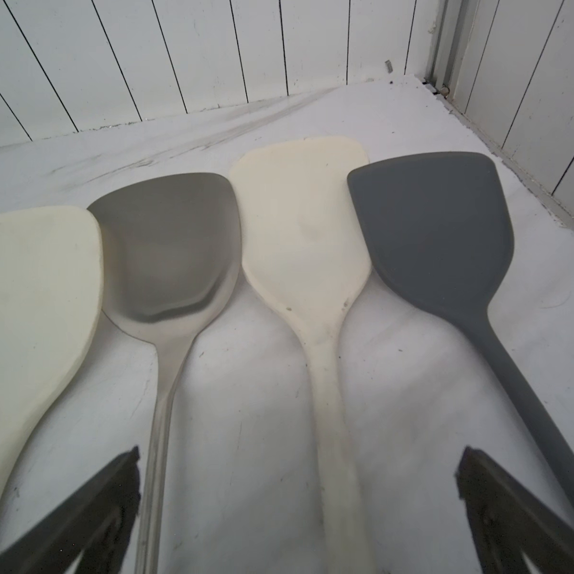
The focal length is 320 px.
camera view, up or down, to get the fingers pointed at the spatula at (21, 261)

up

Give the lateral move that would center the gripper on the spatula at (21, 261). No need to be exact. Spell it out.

left six inches

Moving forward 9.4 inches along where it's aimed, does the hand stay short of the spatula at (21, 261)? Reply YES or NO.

NO

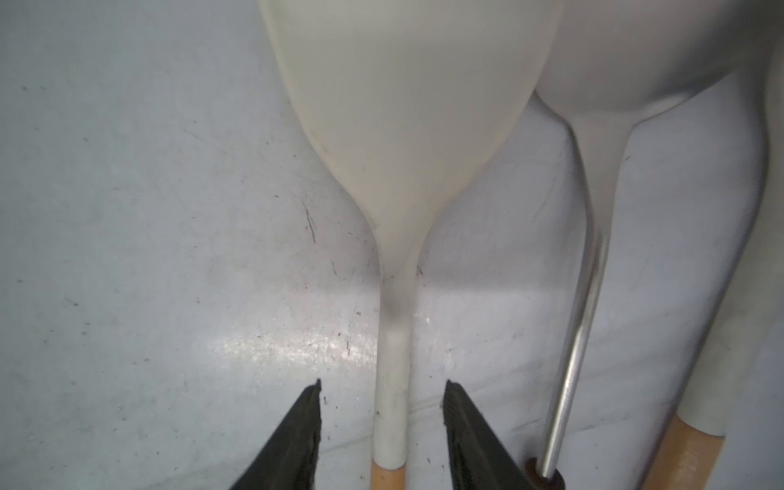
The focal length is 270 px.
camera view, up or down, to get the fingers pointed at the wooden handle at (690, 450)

down

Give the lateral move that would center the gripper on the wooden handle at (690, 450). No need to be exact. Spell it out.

right six inches

